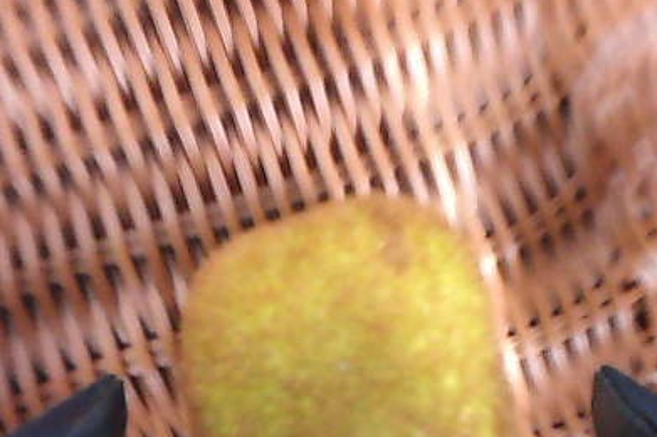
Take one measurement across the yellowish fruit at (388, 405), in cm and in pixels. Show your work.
Actual size: about 4.9 cm
Opposite edges: (190, 420), (512, 396)
Size in the image = sqrt((512 - 190)^2 + (420 - 396)^2) = 323 px
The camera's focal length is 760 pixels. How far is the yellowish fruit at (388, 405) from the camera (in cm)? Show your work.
Depth = focal length * actual size / size in the image = 760 * 4.9 / 323 = 11.5 cm
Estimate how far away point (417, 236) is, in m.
0.12
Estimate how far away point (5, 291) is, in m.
0.15
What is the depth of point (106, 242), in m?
0.15
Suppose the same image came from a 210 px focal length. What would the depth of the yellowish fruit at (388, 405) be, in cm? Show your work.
Depth = focal length * actual size / size in the image = 210 * 4.9 / 323 = 3.2 cm
